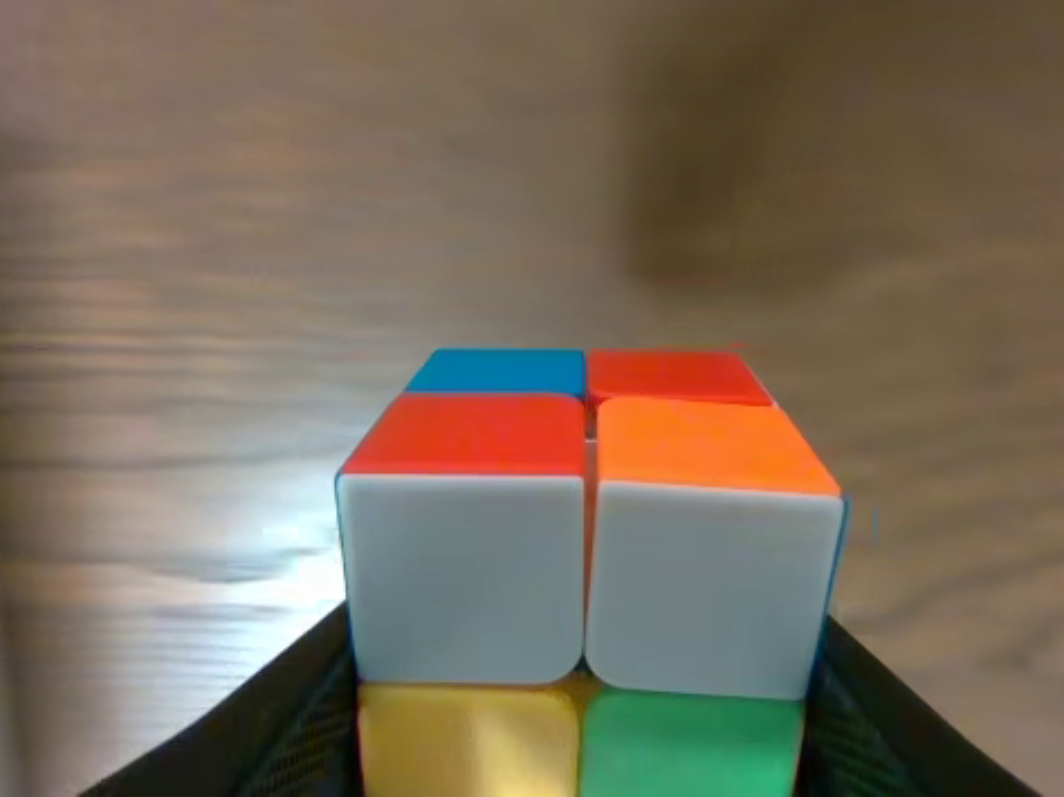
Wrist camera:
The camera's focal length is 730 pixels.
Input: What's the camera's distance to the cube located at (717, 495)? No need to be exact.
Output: From the lens, the cube located at (717, 495) is about 7 cm away.
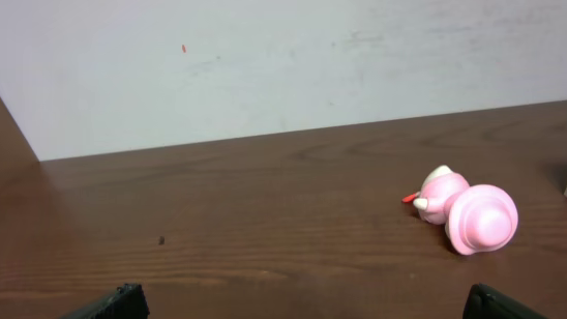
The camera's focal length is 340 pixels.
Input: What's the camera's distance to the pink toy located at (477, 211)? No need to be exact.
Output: From the lens, the pink toy located at (477, 211) is about 29 cm away.
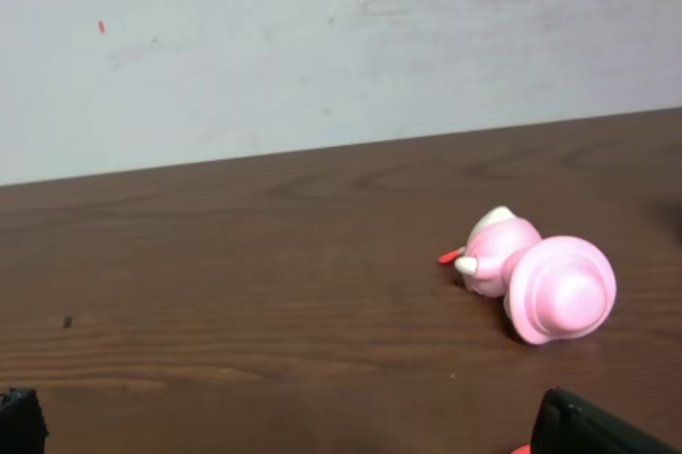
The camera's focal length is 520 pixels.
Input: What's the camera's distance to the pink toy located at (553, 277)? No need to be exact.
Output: From the lens, the pink toy located at (553, 277) is about 29 cm away.
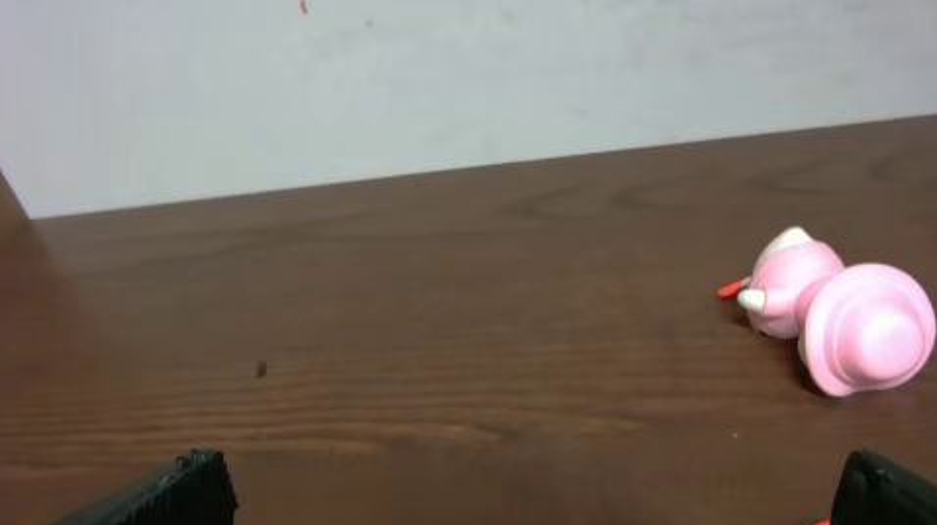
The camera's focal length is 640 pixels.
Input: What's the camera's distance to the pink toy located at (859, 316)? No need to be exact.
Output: From the lens, the pink toy located at (859, 316) is about 29 cm away.
